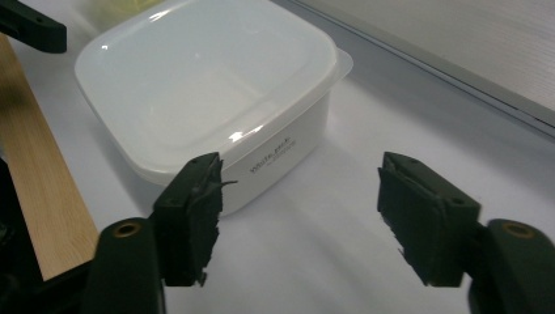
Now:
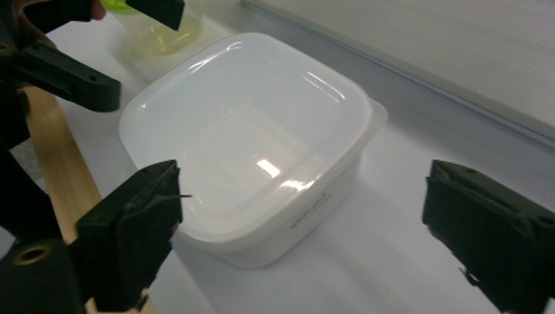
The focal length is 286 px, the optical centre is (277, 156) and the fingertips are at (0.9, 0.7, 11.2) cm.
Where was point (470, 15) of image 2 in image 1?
out of view
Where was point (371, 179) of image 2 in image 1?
[338, 138]
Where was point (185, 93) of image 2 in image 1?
[146, 39]
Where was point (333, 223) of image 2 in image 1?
[296, 178]
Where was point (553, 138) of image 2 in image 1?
[508, 102]
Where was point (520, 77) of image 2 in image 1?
[483, 46]
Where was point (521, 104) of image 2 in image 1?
[483, 70]
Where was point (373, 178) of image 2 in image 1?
[340, 137]
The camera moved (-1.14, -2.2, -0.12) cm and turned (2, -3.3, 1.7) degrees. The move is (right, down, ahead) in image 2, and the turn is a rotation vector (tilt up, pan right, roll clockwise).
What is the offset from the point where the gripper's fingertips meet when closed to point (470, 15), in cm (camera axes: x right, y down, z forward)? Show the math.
Match in image 1: out of view, so can't triangulate
Depth ≈ 23.4 cm
Right of the camera ≈ 16.0 cm
Down from the camera ≈ -11.8 cm
From the fingertips = (right, down, depth) − fingertips = (16.0, -11.8, 23.4) − (0.9, 0.7, 11.2) = (15.1, -12.5, 12.2) cm
Between the fingers? no
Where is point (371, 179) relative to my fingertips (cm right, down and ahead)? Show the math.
Match in image 1: (338, 138)
Lens distortion: small
Corrected for the turn = (338, 138) rotated by (-2, 3.3, -1.7) degrees = (355, 146)
Parallax in y = 146 − 179 = -33 px
Pixels from centre = 146 − 156 = -10 px
Depth = (focal length × move down − pixels from centre × move ahead) ÷ parallax = (286 × (-2.2) − (-10) × (-0.12)) ÷ (-33) = (-629.2 − 1.2) ÷ (-33) = -630.4 ÷ (-33) = 19.1 cm
Right of the camera = (x − centre x) × depth ÷ focal length = (371 − 277) × 19.1 ÷ 286 = 6.3 cm
Down from the camera = (y − centre y) × depth ÷ focal length = (179 − 156) × 19.1 ÷ 286 = 1.5 cm
From the fingertips = (right, down, depth) − fingertips = (6.3, 1.5, 19.1) − (0.9, 0.7, 11.2) = (5.4, 0.8, 7.9) cm
Between the fingers? no
